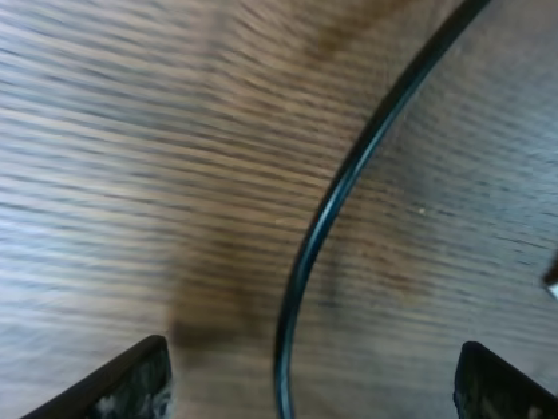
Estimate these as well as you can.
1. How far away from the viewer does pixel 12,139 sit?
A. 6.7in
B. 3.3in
B
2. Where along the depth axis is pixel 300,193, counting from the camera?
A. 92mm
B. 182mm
A
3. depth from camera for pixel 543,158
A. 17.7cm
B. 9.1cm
B
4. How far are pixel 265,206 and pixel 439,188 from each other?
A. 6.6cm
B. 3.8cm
B
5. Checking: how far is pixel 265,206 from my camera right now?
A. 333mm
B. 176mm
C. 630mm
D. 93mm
D
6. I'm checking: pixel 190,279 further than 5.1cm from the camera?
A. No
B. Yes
B
